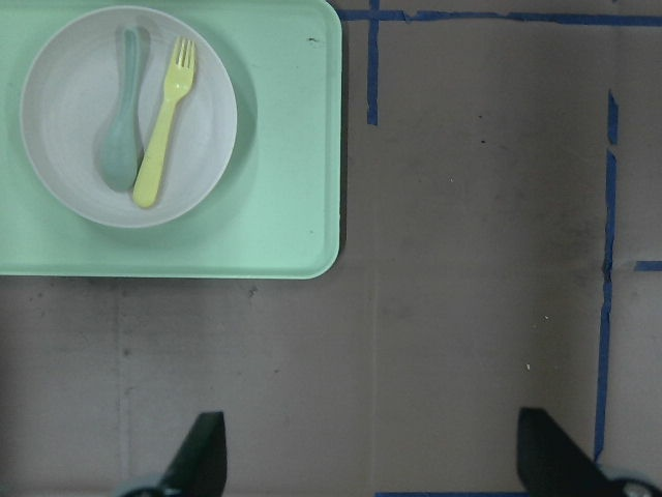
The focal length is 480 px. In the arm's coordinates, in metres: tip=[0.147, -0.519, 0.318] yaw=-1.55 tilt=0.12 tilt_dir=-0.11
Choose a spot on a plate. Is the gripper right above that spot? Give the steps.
Plate: at (69, 98)
Going straight down, the gripper lands at: (341, 311)
Gap right in the picture ≈ -0.253 m
Gap up in the picture ≈ 0.206 m
Picture right, in the arm's axes = (cos(yaw), sin(yaw)) = (cos(-1.55), sin(-1.55)) = (0.021, -1.000)
Picture up, in the arm's axes = (-sin(yaw), cos(yaw)) = (1.000, 0.021)
Move = gap right × picture right + gap up × picture up = -0.253 × (0.021, -1.000) + 0.206 × (1.000, 0.021) = (0.201, 0.257) m
New position = tip + move = (0.147, -0.519) + (0.201, 0.257) = (0.348, -0.262) m
Length of the move = √(0.201² + 0.257²) = 0.326 m
Lined up (within 0.02 m)? 0.326 ≥ 0.02, so no
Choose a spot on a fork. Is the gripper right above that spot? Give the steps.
Fork: at (180, 72)
Going straight down, the gripper lands at: (341, 311)
Gap right in the picture ≈ -0.146 m
Gap up in the picture ≈ 0.226 m
Picture right, in the arm's axes = (cos(yaw), sin(yaw)) = (cos(-1.55), sin(-1.55)) = (0.021, -1.000)
Picture up, in the arm's axes = (-sin(yaw), cos(yaw)) = (1.000, 0.021)
Move = gap right × picture right + gap up × picture up = -0.146 × (0.021, -1.000) + 0.226 × (1.000, 0.021) = (0.223, 0.151) m
New position = tip + move = (0.147, -0.519) + (0.223, 0.151) = (0.370, -0.368) m
Length of the move = √(0.223² + 0.151²) = 0.269 m
Lined up (within 0.02 m)? 0.269 ≥ 0.02, so no
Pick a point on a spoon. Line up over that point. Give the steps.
Spoon: at (120, 149)
Going straight down, the gripper lands at: (341, 311)
Gap right in the picture ≈ -0.205 m
Gap up in the picture ≈ 0.157 m
Picture right, in the arm's axes = (cos(yaw), sin(yaw)) = (cos(-1.55), sin(-1.55)) = (0.021, -1.000)
Picture up, in the arm's axes = (-sin(yaw), cos(yaw)) = (1.000, 0.021)
Move = gap right × picture right + gap up × picture up = -0.205 × (0.021, -1.000) + 0.157 × (1.000, 0.021) = (0.153, 0.208) m
New position = tip + move = (0.147, -0.519) + (0.153, 0.208) = (0.300, -0.311) m
Length of the move = √(0.153² + 0.208²) = 0.258 m
Lined up before the move (within 0.02 m)? 0.258 ≥ 0.02, so no
